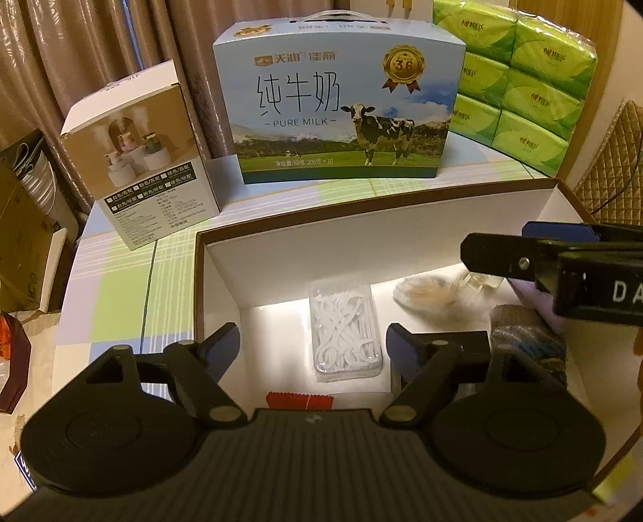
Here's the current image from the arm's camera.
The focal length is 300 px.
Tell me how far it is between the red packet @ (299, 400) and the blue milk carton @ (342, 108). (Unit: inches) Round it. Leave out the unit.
12
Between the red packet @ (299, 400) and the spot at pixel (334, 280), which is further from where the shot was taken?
spot at pixel (334, 280)
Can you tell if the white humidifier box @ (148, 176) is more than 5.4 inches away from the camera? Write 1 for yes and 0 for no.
1
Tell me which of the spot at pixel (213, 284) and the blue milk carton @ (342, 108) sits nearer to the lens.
spot at pixel (213, 284)
